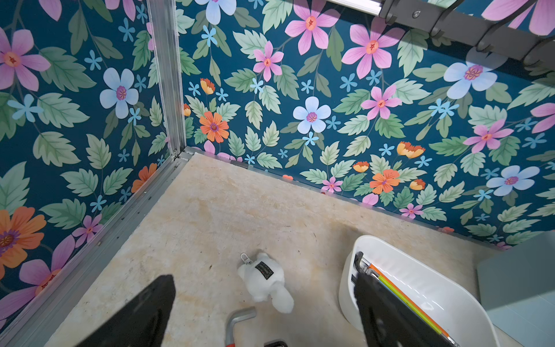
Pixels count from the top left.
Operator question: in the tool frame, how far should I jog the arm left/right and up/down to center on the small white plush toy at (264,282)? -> It's 8 millimetres to the left and 207 millimetres down.
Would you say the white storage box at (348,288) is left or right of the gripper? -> Right, as far as I can tell.
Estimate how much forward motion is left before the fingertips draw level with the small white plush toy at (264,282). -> About 148 millimetres.
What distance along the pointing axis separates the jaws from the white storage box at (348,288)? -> 149 millimetres more.
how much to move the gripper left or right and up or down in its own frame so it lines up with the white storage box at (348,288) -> To center the white storage box at (348,288) on the tool axis, the gripper moves 136 millimetres to the right and 222 millimetres down.
